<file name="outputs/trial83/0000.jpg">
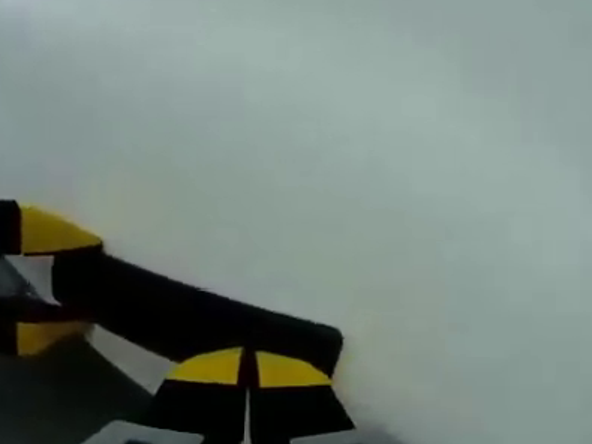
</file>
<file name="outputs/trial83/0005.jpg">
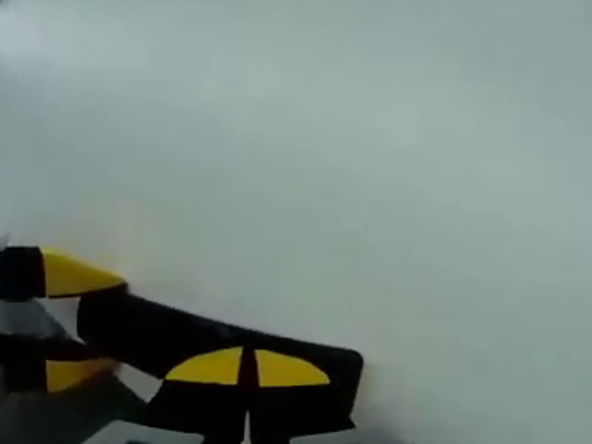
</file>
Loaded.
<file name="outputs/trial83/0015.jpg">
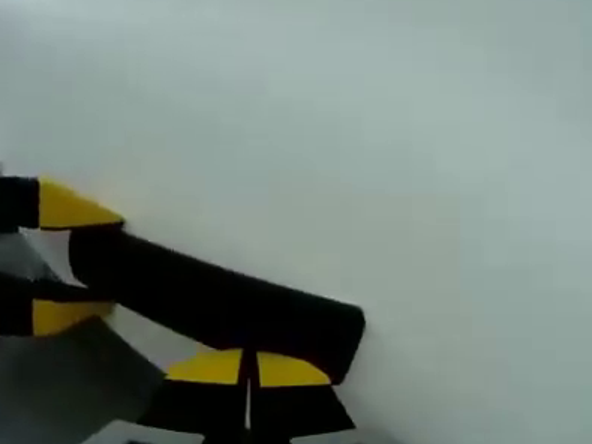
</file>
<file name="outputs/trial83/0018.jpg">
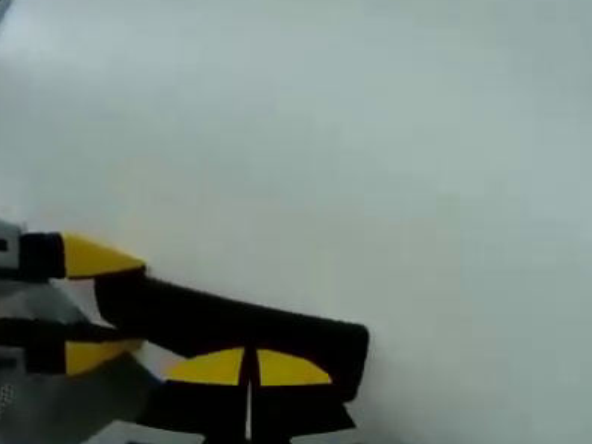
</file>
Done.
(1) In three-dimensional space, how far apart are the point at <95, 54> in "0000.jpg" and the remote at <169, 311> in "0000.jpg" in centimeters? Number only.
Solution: 15.9
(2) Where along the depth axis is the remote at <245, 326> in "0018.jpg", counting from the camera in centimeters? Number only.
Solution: 13.0
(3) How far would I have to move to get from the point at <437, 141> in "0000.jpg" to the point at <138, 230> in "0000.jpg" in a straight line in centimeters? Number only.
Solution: 14.8
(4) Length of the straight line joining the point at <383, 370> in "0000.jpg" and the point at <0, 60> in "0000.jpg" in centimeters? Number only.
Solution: 35.9
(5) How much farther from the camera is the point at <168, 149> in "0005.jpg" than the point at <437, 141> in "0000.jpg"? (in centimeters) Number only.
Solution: 2.3
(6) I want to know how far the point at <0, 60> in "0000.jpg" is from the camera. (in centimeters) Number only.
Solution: 15.6
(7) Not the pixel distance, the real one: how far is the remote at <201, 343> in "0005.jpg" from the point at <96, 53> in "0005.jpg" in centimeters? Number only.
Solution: 21.7
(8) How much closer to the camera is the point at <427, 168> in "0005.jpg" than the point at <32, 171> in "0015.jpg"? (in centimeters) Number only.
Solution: 3.6
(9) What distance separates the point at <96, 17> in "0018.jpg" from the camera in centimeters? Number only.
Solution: 19.9
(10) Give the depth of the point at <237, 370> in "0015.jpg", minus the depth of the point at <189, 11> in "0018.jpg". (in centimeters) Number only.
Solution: -7.5
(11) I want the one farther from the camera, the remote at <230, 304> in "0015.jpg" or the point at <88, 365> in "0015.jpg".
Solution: point at <88, 365> in "0015.jpg"
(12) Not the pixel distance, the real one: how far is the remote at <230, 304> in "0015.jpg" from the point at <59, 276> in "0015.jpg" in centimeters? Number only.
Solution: 13.0
